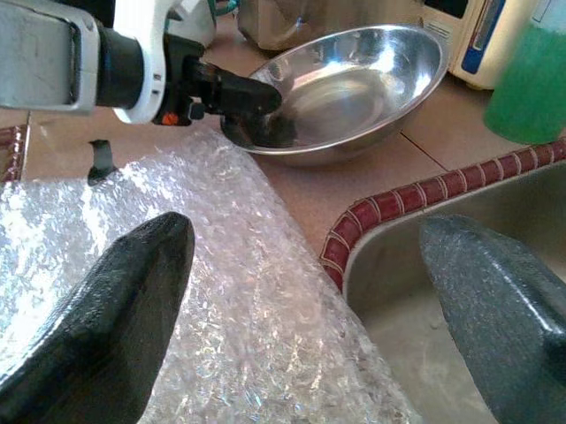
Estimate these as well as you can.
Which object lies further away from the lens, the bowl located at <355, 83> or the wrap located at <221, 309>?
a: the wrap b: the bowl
b

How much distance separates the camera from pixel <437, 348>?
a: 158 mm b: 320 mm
b

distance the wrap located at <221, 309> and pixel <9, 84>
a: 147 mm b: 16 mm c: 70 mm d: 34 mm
a

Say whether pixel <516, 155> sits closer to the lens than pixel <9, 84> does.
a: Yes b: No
b

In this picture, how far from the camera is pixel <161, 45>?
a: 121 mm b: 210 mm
b

